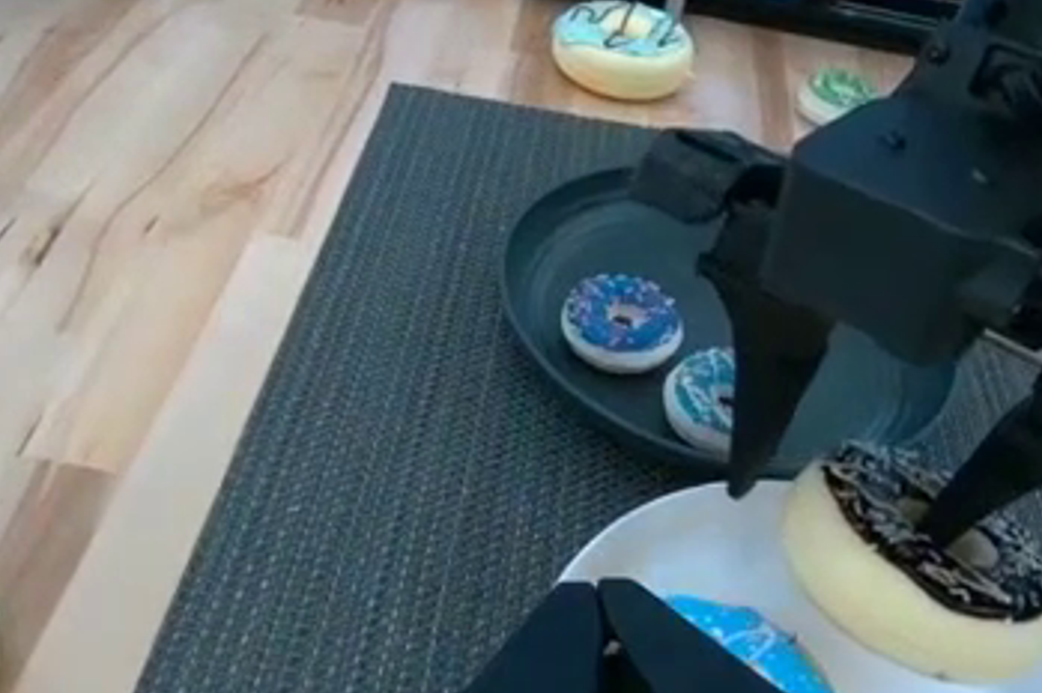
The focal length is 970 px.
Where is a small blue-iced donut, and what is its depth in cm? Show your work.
Location: (622, 330)
Edges: (562, 324), (682, 324)
Apparent span = 682 - 562 = 120 px
Actual span ≈ 5.0 cm
Distance from the camera = focal length · actual span / apparent span = 970 · 5.0 / 120 = 40.4 cm
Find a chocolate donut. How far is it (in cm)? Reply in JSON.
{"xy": [947, 610], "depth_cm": 24.7}
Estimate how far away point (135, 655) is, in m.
0.293
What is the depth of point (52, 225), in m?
0.422
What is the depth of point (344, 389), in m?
0.379
